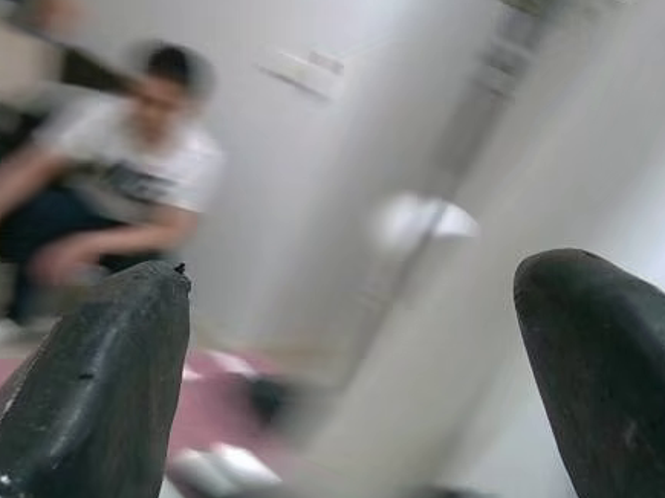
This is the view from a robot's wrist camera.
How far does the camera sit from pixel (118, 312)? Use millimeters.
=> Around 75 mm.
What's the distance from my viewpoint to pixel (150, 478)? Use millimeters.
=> The depth is 74 mm.
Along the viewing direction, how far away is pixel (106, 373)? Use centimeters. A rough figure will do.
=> Pixel (106, 373) sits about 7 cm away.
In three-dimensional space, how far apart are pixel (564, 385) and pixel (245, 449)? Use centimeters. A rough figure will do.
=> They're about 51 cm apart.
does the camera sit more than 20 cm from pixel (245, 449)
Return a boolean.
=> true
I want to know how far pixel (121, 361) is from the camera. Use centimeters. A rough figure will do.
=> It's about 7 cm away.
